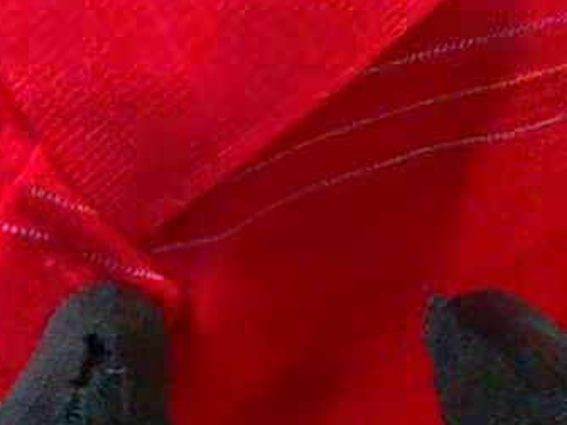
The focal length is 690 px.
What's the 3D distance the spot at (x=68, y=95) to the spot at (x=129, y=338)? around 3.3 centimetres
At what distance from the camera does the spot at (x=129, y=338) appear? around 8.4 centimetres
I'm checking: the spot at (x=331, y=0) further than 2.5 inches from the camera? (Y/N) Y
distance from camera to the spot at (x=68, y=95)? around 9.0 centimetres
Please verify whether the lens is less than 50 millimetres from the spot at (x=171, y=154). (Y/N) N
